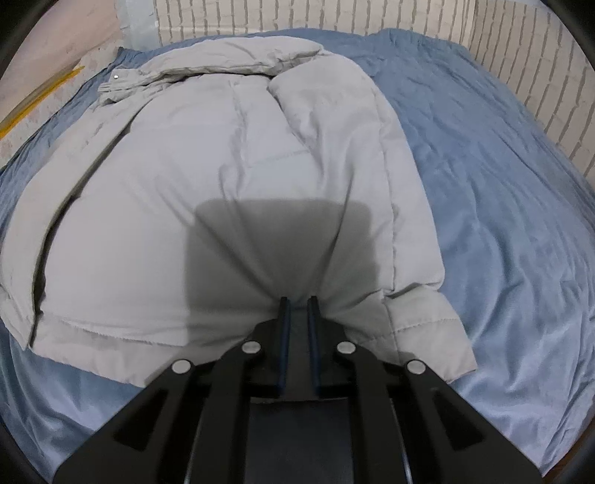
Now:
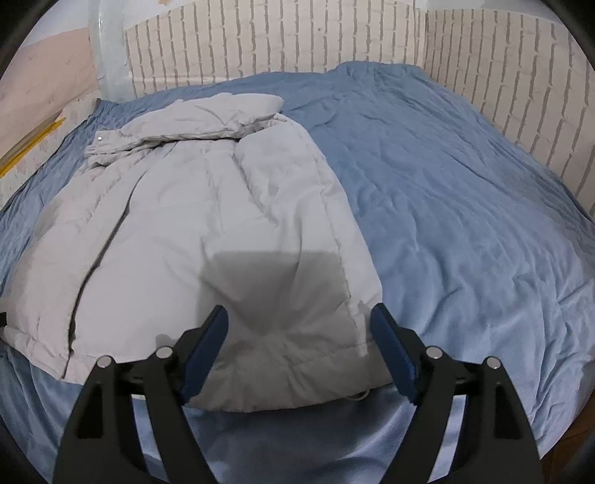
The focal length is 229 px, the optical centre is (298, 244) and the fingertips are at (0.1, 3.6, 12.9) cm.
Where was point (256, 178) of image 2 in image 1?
[294, 106]
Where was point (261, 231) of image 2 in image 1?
[299, 168]
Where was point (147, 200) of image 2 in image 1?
[155, 120]
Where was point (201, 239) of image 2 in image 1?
[220, 171]
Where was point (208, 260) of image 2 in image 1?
[226, 199]
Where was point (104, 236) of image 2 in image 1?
[92, 159]
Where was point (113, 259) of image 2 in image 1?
[97, 188]
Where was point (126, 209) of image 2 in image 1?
[126, 129]
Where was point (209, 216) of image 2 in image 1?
[233, 142]
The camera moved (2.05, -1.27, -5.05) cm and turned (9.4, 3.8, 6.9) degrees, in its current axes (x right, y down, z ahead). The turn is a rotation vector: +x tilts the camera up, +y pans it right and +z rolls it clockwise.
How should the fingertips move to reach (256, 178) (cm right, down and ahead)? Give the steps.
Same point in image 1: (294, 106)
Lens distortion: too large to triangulate
Depth by eye ~ 21.0 cm
Right of the camera ~ -4.1 cm
Down from the camera ~ -6.4 cm
From the fingertips = (right, down, depth) - fingertips = (-4.1, -6.4, 21.0) - (0.1, 3.6, 12.9) = (-4.2, -10.0, 8.1) cm
Between the fingers? no
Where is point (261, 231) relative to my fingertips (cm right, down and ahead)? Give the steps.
Same point in image 1: (299, 168)
Lens distortion: too large to triangulate
Depth by eye ~ 16.5 cm
Right of the camera = (x - centre x) * depth / focal length = (261 - 298) * 16.5 / 229 = -2.7 cm
Down from the camera = (y - centre y) * depth / focal length = (231 - 244) * 16.5 / 229 = -0.9 cm
From the fingertips = (right, down, depth) - fingertips = (-2.7, -0.9, 16.5) - (0.1, 3.6, 12.9) = (-2.8, -4.5, 3.6) cm
Between the fingers? no
